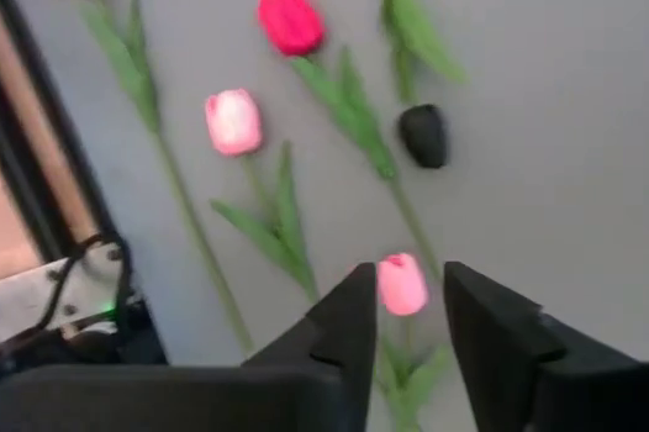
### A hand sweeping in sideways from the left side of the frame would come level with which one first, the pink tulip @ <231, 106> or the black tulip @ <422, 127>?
the pink tulip

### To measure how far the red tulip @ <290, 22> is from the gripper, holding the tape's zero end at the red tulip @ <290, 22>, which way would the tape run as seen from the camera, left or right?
right

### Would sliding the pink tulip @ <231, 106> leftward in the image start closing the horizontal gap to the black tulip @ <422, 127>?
no

